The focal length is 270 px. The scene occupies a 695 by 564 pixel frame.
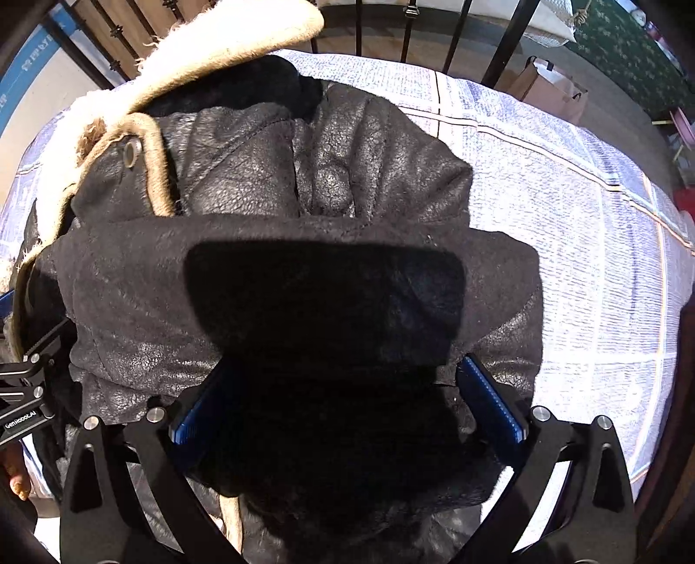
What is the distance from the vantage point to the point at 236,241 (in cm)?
8.9

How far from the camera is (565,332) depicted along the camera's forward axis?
0.134 m

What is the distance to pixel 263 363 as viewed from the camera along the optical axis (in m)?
0.102

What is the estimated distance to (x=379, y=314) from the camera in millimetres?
97

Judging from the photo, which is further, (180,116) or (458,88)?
(458,88)

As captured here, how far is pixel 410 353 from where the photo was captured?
0.103 meters

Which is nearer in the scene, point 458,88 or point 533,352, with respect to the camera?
point 533,352

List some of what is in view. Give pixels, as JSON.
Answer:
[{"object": "brown paper bag", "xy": [547, 91]}]

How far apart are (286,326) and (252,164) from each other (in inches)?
2.79

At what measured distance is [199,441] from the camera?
6.8cm

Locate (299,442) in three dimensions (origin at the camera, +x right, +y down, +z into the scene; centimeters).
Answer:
(-1.9, 6.8, 9.9)

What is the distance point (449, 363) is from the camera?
107 mm

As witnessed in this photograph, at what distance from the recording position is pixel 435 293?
0.099 meters

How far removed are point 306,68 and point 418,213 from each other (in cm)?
16.1

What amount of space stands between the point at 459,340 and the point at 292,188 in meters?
0.099

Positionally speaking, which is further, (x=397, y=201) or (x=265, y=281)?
(x=397, y=201)

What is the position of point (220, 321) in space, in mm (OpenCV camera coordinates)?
(-47, 15, 95)
